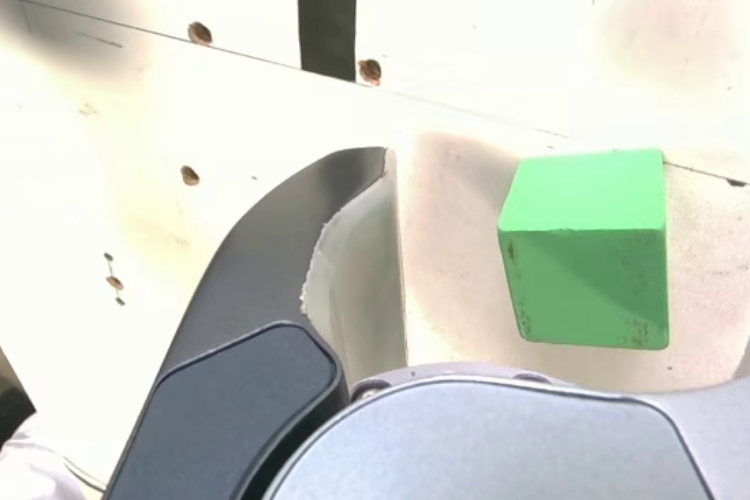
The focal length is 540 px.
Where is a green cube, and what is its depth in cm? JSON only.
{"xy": [581, 221], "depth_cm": 13.0}
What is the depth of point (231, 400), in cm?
6.5
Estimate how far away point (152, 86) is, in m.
0.209
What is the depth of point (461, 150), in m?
0.175
